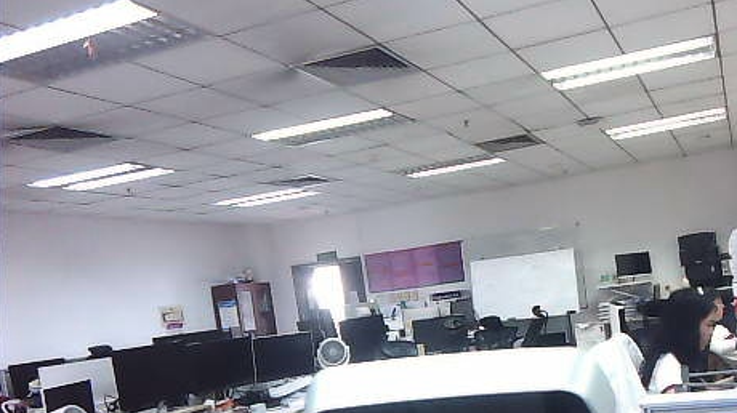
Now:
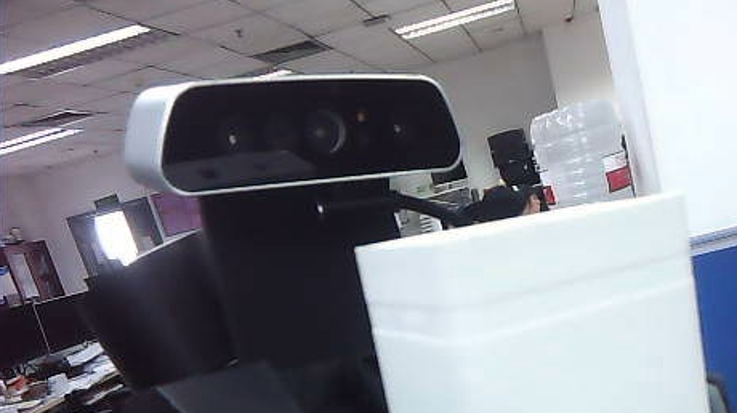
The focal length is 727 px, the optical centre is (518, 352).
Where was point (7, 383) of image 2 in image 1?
[216, 404]
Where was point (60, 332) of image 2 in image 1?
[267, 367]
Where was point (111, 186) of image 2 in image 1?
[333, 242]
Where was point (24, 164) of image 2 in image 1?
[267, 215]
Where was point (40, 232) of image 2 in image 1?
[268, 275]
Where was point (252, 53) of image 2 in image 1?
[474, 141]
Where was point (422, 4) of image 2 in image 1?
[635, 109]
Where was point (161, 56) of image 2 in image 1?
[397, 137]
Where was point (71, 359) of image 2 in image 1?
[272, 391]
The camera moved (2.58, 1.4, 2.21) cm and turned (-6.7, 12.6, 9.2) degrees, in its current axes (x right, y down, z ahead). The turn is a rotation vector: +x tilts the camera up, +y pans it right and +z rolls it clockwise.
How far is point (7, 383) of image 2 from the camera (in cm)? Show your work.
Same point in image 1: (216, 404)
Lens distortion: small
With the camera's turn undone = (216, 404) rotated by (6.7, -12.6, -9.2) degrees = (16, 387)
Shift in x = 16 - 7 = 9 px, too small to triangulate
Depth ≈ 305.3 cm
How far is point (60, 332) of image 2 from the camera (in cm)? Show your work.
Same point in image 1: (267, 367)
Lens distortion: small
With the camera's turn undone = (267, 367) rotated by (6.7, -12.6, -9.2) degrees = (69, 337)
Shift in x = 69 - 60 = 9 px, too small to triangulate
Depth ≈ 325.2 cm
